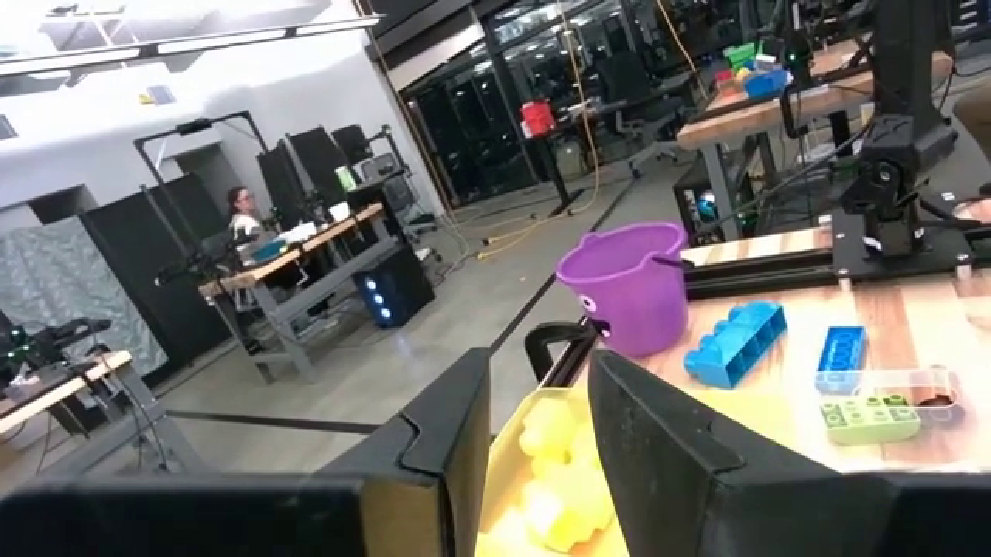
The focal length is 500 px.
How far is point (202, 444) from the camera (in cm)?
327.8
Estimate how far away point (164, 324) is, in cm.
519.2
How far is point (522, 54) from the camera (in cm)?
520.2
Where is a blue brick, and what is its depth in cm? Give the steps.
Position in the image: (731, 350)
Edge pixels: (718, 323), (756, 361)
Apparent size = √((756 − 718)² + (361 − 323)²) = 54 px
Physical size ≈ 6.0 cm
Depth = focal length × physical size ÷ apparent size = 500 × 6.0 ÷ 54 = 55.6 cm
